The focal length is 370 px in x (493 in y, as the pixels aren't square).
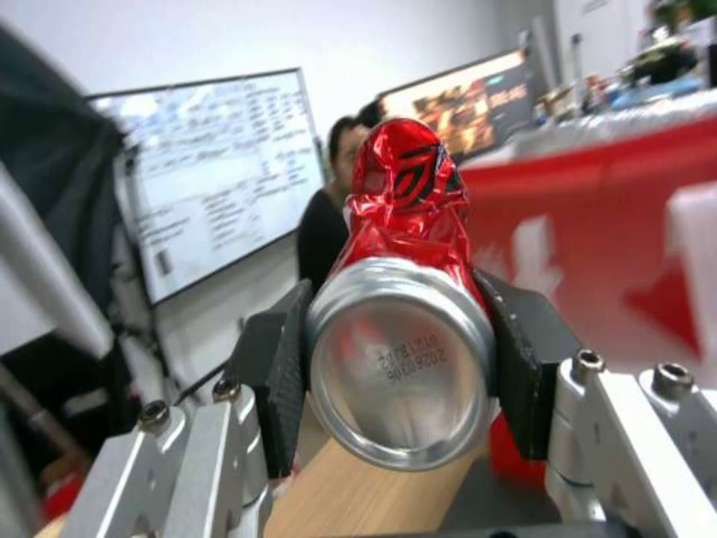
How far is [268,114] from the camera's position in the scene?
268.9 centimetres

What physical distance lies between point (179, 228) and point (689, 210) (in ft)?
7.648

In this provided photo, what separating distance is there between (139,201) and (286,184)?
1043mm

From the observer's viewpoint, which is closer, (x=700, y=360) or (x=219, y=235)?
(x=700, y=360)

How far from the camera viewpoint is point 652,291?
322mm

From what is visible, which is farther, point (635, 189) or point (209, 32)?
point (209, 32)

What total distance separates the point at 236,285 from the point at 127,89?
1.125 metres

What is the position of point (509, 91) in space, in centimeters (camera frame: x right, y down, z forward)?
(63.9, -57.2, 150.7)

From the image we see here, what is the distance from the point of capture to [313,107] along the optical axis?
3.136 meters

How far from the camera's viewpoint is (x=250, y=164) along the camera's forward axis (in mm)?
2563

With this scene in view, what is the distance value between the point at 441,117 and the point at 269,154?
5.148ft

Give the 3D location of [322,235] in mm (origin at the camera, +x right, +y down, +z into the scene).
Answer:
(-170, -150, 1843)

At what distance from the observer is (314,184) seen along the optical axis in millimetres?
2997

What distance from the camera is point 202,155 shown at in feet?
7.569

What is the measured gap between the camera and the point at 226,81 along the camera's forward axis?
8.067 ft

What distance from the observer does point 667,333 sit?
325 mm

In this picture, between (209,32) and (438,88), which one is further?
(209,32)

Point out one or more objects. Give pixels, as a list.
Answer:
- can (403, 314)
